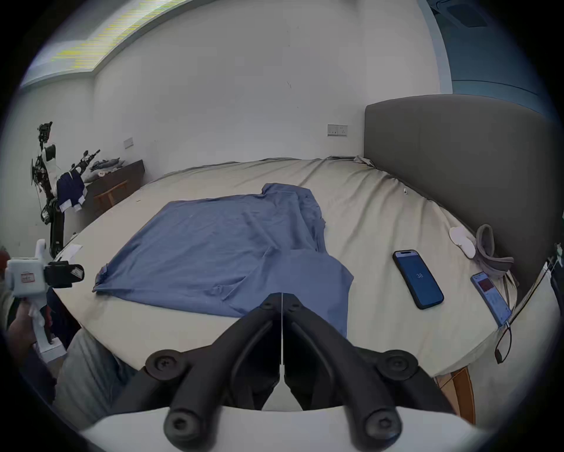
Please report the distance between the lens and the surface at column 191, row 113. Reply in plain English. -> Close to 113.7 centimetres.
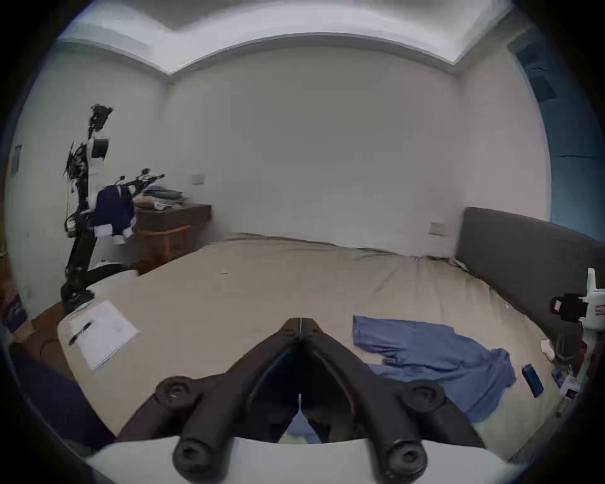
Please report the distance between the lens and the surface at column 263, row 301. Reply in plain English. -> Close to 60.7 centimetres.
